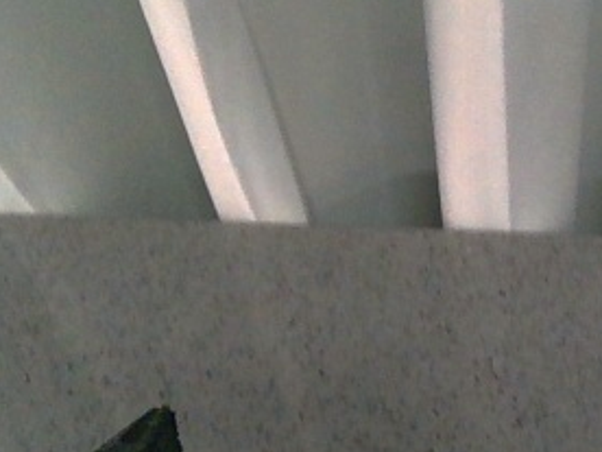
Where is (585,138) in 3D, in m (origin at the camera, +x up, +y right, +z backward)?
(0.043, 0.140, -0.413)

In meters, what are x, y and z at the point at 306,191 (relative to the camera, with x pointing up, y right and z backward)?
(0.018, 0.004, -0.470)

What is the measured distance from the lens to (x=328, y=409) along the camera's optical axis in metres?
0.386

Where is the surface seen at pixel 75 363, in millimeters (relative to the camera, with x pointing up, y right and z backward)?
(-65, -104, -431)

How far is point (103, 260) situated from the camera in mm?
477

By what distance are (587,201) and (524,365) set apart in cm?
11.1

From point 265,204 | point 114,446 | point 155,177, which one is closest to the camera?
point 114,446

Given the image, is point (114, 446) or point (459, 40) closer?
point (114, 446)

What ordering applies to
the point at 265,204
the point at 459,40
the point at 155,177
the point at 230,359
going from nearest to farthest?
the point at 459,40 → the point at 230,359 → the point at 265,204 → the point at 155,177

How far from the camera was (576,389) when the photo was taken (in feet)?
1.208

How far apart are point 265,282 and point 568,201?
16.1 cm

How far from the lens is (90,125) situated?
1.558 feet

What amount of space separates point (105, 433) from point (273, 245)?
0.126m

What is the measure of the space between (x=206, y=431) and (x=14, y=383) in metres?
0.100

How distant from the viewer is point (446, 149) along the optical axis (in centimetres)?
41.8

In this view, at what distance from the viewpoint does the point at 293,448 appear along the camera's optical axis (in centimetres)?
37.5

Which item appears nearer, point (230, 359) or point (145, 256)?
point (230, 359)

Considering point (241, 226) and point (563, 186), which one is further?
point (241, 226)

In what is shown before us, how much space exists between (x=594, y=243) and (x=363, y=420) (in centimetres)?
15.2

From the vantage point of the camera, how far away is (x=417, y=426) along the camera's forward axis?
0.371m

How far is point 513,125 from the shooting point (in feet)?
1.262

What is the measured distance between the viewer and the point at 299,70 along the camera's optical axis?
41.6 cm

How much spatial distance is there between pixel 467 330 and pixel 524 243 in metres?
0.064
